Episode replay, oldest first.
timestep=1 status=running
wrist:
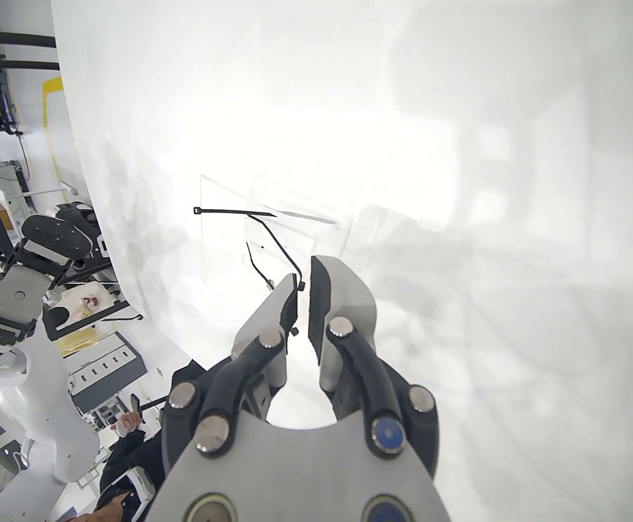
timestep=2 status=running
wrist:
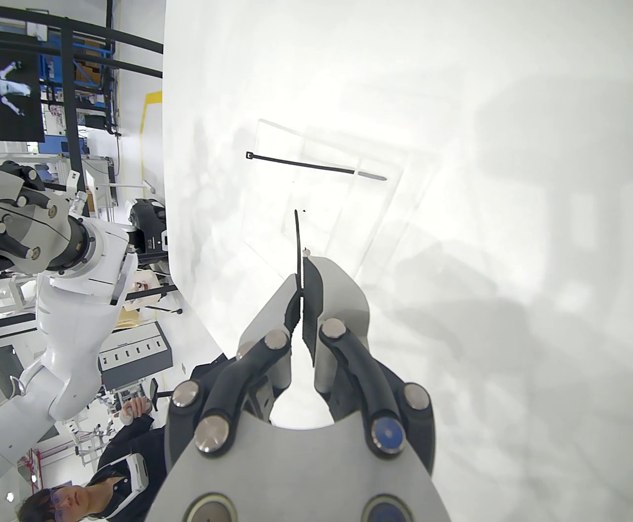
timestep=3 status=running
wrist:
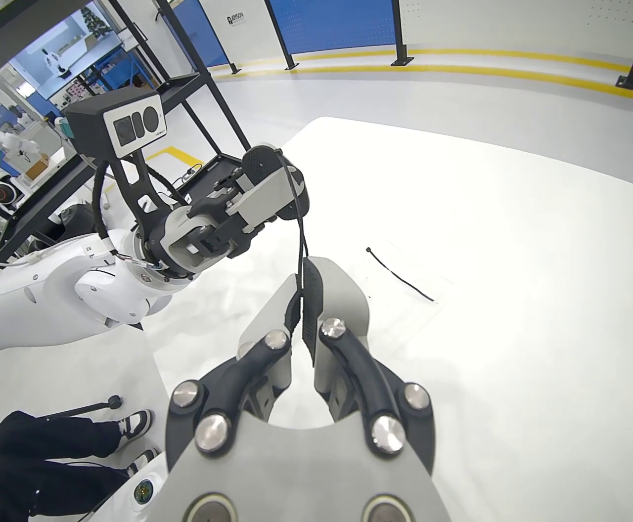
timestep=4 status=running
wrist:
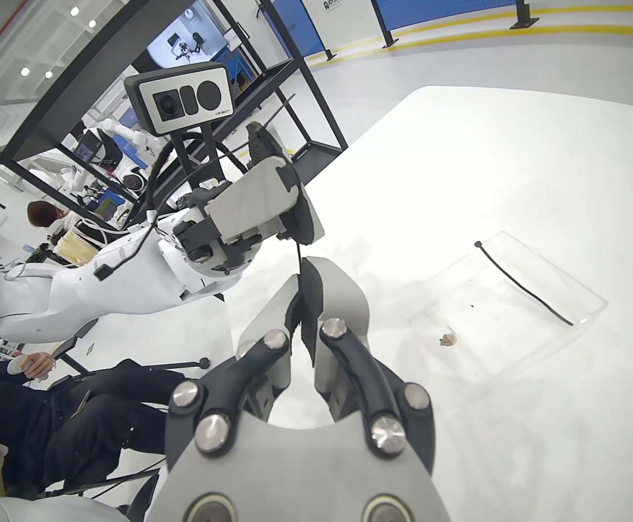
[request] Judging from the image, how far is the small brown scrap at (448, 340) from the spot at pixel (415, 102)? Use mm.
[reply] 477
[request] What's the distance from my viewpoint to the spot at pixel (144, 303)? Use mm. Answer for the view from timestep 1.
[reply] 443
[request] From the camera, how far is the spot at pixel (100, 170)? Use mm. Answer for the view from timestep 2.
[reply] 3426
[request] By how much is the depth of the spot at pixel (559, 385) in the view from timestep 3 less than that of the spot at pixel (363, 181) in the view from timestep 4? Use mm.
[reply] 223
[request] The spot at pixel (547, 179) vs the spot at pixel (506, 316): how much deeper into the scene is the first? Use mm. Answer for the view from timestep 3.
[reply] 61
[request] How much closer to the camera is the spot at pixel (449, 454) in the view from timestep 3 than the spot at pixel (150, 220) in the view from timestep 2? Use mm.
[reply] 1562
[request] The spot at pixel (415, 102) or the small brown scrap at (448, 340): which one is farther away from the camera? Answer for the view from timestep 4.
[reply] spot at pixel (415, 102)
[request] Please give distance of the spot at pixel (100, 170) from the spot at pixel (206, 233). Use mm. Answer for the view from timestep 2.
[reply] 4466
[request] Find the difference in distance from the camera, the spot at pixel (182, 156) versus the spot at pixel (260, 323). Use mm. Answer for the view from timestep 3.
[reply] 2197
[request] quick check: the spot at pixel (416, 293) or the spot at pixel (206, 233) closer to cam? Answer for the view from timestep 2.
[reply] spot at pixel (416, 293)
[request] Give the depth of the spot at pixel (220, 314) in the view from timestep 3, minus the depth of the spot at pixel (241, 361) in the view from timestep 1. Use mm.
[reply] 282
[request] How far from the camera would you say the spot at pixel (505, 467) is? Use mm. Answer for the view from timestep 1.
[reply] 152
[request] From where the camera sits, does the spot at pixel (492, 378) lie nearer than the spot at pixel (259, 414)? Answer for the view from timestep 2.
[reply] no
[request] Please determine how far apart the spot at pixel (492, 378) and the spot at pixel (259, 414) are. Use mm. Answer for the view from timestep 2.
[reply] 124
